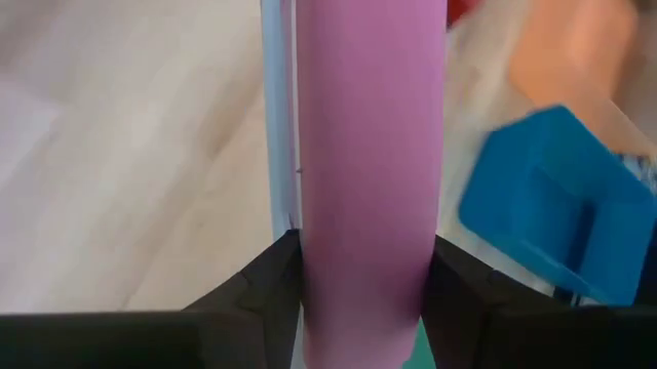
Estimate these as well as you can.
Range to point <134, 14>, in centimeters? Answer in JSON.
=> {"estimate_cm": 22.0}
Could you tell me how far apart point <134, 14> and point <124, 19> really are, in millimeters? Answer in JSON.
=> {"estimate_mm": 8}
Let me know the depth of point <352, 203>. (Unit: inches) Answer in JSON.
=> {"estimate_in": 2.9}
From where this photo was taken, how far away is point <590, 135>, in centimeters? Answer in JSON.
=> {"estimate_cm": 30.3}
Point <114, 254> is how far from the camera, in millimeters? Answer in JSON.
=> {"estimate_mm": 212}
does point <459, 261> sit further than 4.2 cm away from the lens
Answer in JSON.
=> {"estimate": true}
